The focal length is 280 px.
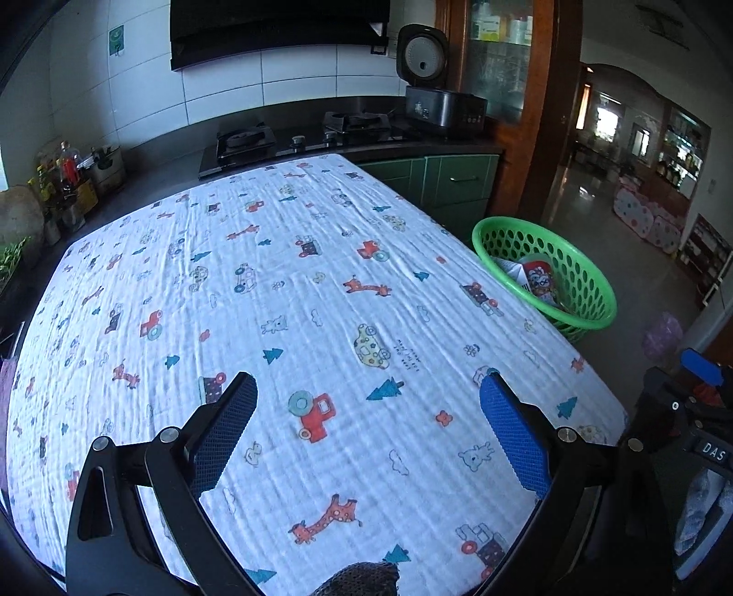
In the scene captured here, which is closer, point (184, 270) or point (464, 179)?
point (184, 270)

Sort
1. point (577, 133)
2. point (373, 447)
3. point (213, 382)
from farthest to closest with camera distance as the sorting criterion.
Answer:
point (577, 133) > point (213, 382) > point (373, 447)

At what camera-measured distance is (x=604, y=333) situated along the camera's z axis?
1.240 m

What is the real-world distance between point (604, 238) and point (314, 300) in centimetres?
307.9

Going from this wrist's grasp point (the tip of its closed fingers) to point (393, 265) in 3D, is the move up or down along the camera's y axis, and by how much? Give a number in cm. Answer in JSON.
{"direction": "up", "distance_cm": 7.2}

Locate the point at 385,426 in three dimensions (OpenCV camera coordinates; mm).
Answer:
(13, 99, 200)

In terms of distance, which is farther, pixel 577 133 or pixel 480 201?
pixel 577 133

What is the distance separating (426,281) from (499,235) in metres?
0.252

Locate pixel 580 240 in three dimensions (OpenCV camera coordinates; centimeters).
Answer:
(188.3, -50.1, 197.2)

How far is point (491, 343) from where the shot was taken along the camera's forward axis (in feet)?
0.842

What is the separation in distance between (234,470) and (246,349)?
0.378 feet

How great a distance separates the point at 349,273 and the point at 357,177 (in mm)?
305

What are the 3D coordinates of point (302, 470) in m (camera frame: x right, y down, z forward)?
(-0.048, 0.125, 0.173)

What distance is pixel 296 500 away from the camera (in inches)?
6.12

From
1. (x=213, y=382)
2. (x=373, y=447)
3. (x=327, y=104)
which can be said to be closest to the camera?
(x=373, y=447)

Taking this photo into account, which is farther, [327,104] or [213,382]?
[327,104]

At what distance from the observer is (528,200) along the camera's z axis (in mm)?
1070

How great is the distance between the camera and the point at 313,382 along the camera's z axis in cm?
22.6

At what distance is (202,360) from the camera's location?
0.764ft

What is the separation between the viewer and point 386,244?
36.9cm

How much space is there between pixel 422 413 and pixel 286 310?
167mm

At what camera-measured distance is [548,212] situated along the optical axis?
228.3 centimetres

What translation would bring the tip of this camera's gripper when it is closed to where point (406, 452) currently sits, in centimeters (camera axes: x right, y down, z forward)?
(2.8, 8.0, 5.5)

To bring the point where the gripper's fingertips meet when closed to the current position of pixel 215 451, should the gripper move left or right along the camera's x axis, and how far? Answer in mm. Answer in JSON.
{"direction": "left", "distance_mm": 48}

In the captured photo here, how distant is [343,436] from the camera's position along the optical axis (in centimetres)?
19.4

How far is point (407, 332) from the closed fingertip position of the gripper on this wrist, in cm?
14.1

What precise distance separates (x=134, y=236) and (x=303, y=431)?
1.661 feet
